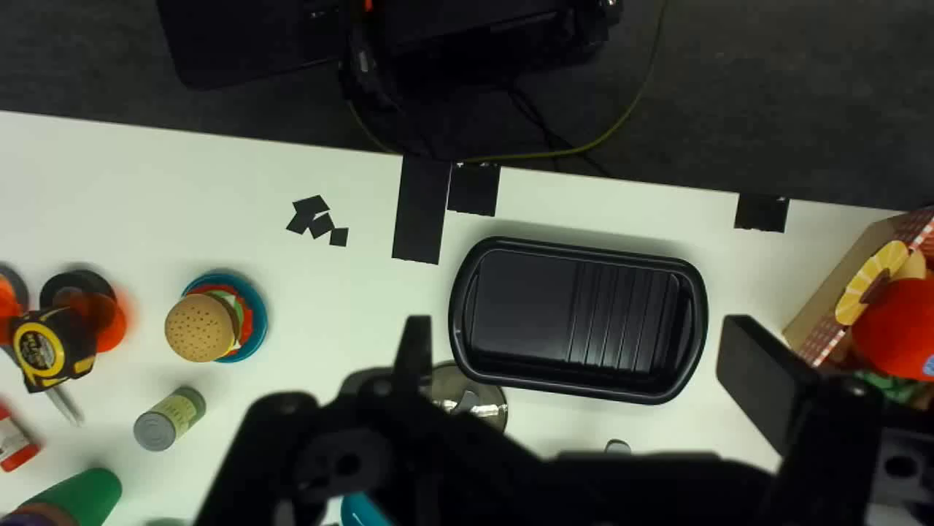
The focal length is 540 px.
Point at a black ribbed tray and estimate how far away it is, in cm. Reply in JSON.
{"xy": [579, 320], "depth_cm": 55.8}
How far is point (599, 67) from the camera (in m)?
1.283
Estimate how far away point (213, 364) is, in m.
0.595
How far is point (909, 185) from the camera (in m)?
1.293
